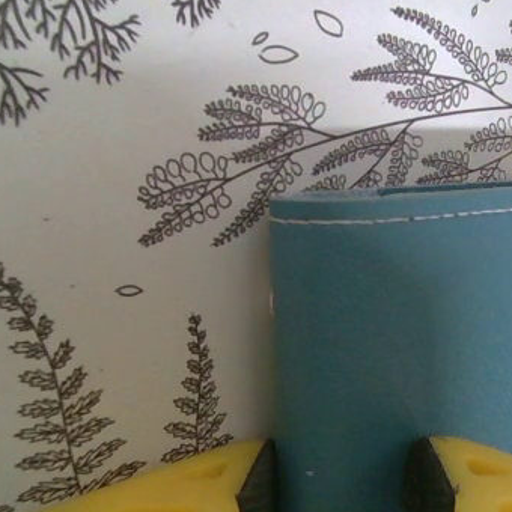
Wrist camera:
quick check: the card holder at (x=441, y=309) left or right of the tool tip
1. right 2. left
1

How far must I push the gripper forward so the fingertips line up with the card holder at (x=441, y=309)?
0.7 cm.

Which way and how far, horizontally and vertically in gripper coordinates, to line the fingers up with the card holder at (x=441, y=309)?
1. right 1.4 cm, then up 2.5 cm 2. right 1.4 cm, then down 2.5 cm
1

